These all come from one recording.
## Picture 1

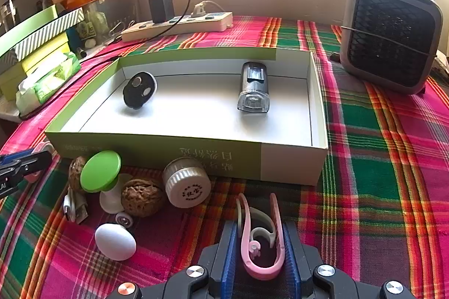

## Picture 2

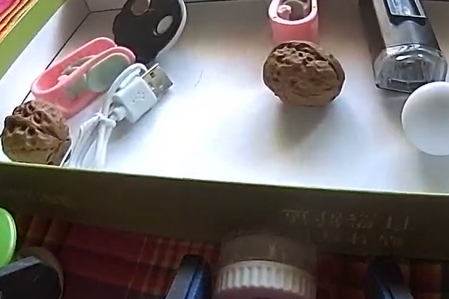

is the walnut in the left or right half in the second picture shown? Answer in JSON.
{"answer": "right"}

